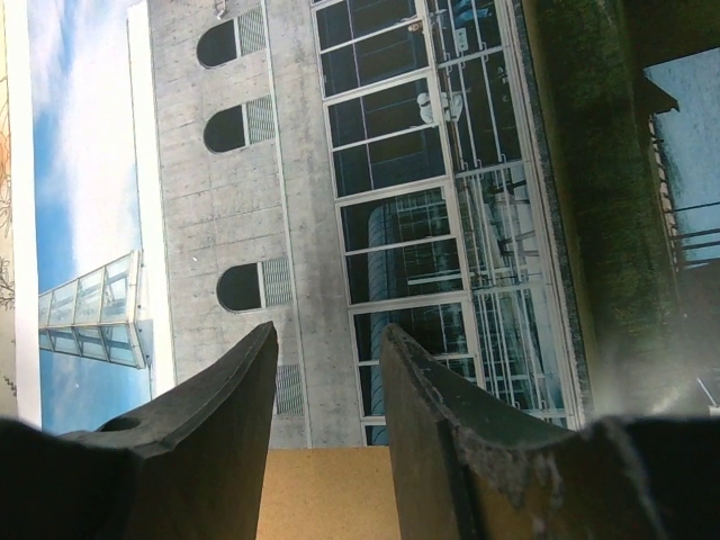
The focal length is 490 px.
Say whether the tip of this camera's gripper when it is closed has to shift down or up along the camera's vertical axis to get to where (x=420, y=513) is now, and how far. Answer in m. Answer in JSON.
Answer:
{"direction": "down", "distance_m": 0.022}

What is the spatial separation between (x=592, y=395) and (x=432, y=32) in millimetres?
120

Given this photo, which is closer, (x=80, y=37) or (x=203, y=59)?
(x=203, y=59)

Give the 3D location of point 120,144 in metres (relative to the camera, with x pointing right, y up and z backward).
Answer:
(-0.101, 0.053, -0.199)

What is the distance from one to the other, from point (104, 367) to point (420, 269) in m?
0.136

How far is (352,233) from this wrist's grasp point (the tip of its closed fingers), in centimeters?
3.5

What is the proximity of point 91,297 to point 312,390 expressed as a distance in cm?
10.8

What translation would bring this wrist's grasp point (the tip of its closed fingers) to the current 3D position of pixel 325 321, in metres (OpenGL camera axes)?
(-0.001, 0.003, -0.013)

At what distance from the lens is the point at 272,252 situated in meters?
0.170

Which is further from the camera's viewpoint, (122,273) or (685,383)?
(122,273)

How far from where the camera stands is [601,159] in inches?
5.47

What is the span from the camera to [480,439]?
0.203 ft

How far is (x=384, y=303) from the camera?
0.156 meters

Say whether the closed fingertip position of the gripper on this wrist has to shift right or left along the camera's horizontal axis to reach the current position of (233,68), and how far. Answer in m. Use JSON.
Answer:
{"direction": "left", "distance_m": 0.038}

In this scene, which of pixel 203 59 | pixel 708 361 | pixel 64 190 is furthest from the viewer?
pixel 64 190

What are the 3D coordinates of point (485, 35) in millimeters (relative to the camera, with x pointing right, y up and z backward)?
(38, 72, -152)

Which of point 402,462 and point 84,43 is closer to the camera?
point 402,462

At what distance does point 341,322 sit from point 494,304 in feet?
0.159

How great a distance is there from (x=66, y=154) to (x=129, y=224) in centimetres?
5.3

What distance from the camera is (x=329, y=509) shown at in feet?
0.514

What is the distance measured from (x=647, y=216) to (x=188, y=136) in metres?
0.158

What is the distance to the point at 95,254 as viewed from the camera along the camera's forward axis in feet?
0.653

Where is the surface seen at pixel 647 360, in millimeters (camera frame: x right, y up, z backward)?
(76, -24, -133)

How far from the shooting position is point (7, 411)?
215mm

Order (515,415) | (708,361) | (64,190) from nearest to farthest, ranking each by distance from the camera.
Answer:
1. (515,415)
2. (708,361)
3. (64,190)

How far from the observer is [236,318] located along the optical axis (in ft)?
0.569

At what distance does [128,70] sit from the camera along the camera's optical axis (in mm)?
201
